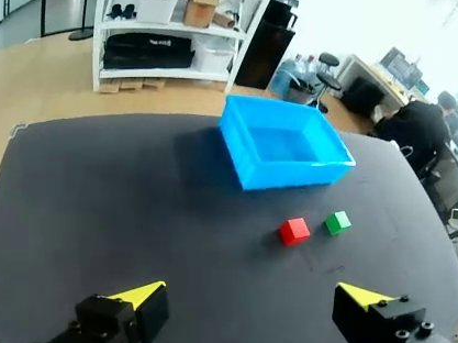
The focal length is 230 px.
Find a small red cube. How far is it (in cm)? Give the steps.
Position in the image: (294, 232)
Edge pixels: (280, 237), (307, 226)
Apparent size = sqrt((307 - 280)^2 + (237 - 226)^2) = 29 px
Real size ≈ 4.3 cm
Distance = focal length * real size / apparent size = 230 * 4.3 / 29 = 34.1 cm
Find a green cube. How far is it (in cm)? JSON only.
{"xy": [338, 223], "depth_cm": 37.0}
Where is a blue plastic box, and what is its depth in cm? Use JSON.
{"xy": [281, 144], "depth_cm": 46.5}
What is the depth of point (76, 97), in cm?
121.1
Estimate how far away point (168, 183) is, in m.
0.327
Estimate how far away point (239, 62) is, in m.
1.627
